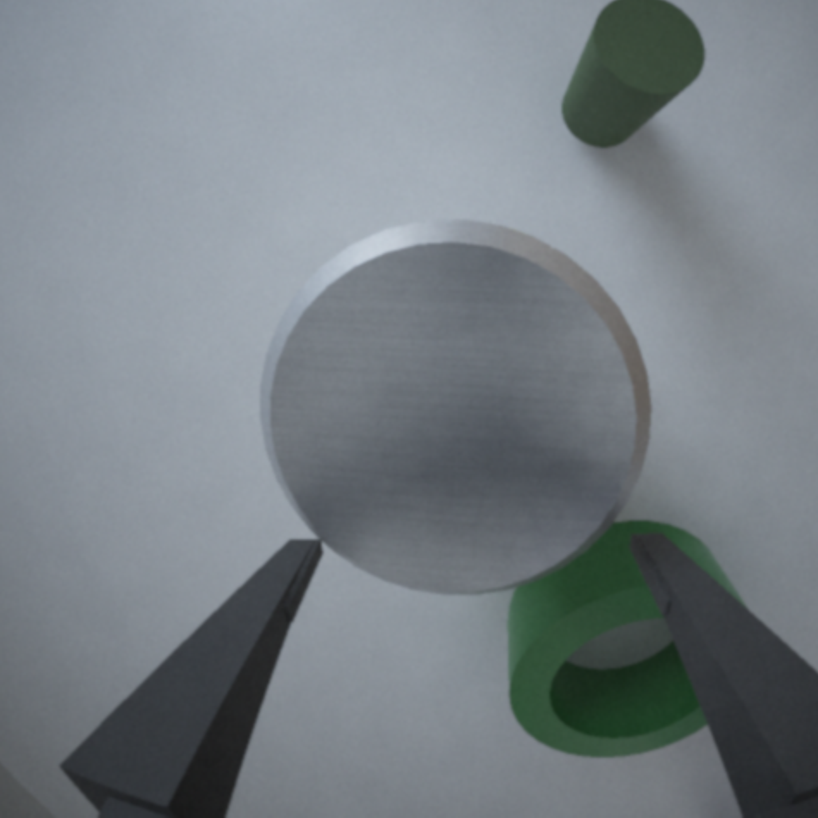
Fingertips: closer than 7 centimeters to the cylinder at pixel 631,69?
Answer: no
What planar move lines the claw up with the roll of tape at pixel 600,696, no forward motion (cm)? Use signs: + is right and down.
Answer: (6.0, 13.4)
alignment move for the can at pixel 455,407 (cm)? Use signs: + is right and down.
Answer: (-0.3, -4.3)
